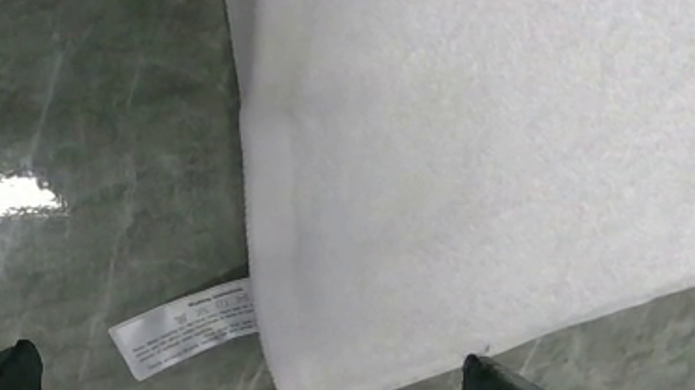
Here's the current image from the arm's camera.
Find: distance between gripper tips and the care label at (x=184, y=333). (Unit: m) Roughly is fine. roughly 0.14 m
